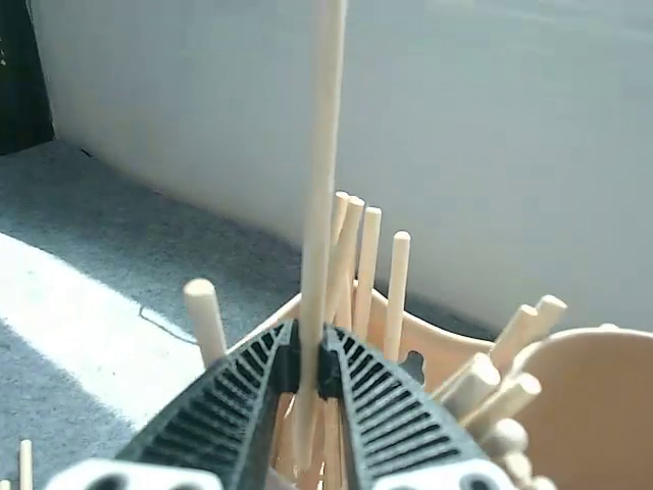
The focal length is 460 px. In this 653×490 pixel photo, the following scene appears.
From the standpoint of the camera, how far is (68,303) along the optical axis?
1.201 ft

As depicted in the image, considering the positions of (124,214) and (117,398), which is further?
(124,214)

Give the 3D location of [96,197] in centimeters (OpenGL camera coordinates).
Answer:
(-26.8, 5.3, -51.1)

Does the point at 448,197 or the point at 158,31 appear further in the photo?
the point at 158,31

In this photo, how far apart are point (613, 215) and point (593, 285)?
56 mm

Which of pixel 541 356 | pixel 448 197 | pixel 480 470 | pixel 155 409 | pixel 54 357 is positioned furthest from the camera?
pixel 448 197

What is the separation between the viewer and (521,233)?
352 millimetres

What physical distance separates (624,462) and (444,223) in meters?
0.267

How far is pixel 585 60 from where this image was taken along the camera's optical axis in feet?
0.927

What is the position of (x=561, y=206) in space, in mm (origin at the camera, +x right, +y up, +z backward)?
(159, 28, -329)

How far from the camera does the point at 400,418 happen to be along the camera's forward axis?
0.295 feet

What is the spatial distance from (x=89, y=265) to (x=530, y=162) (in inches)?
14.72

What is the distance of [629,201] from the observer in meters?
0.305

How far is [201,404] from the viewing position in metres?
0.091

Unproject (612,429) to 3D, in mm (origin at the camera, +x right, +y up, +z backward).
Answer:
(75, -50, -126)

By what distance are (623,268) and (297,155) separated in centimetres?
28.0

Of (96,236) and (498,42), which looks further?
(96,236)

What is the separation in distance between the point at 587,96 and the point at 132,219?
42.4cm

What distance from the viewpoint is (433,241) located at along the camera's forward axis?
39.5 cm

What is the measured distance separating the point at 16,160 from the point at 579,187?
0.615 meters

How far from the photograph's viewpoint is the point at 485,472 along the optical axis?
74 mm

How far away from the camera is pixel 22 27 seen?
1.774ft

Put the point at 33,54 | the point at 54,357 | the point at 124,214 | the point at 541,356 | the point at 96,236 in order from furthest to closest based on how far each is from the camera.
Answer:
the point at 33,54 → the point at 124,214 → the point at 96,236 → the point at 54,357 → the point at 541,356
